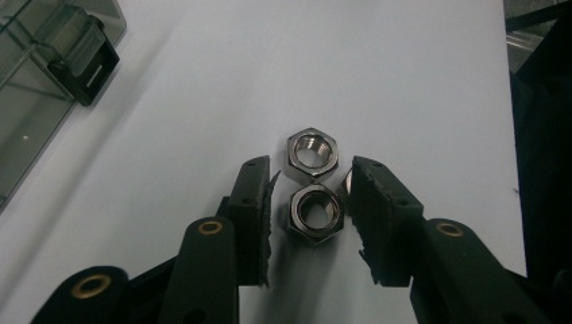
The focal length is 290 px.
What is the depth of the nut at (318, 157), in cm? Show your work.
Real size: about 1.8 cm
Endpoints: (287, 153), (338, 160)
Size in pixels = sqrt((338 - 287)^2 + (160 - 153)^2) = 51 px
Distance = focal length * real size / size in pixels = 290 * 1.8 / 51 = 10.2 cm
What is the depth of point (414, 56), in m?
0.17
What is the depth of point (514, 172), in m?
0.14
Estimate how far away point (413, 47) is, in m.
0.17
